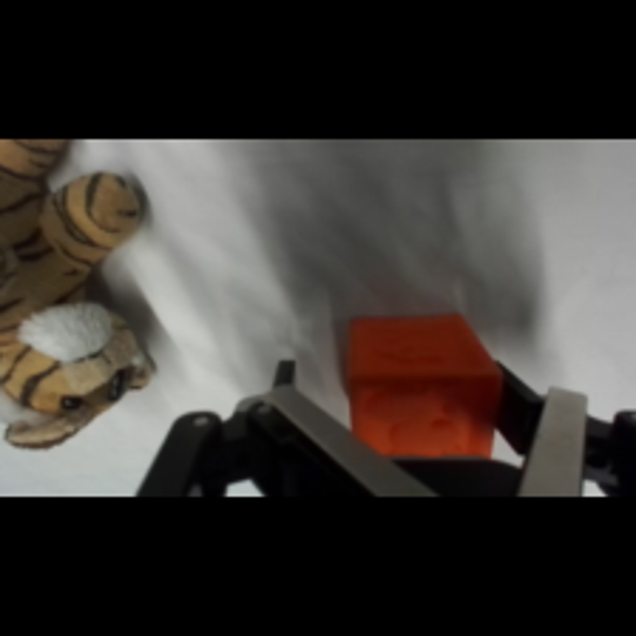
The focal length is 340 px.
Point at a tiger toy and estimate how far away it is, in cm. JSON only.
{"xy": [63, 359], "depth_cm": 13.0}
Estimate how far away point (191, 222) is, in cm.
15.8
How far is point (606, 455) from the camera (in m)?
0.099
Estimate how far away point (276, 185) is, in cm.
14.8
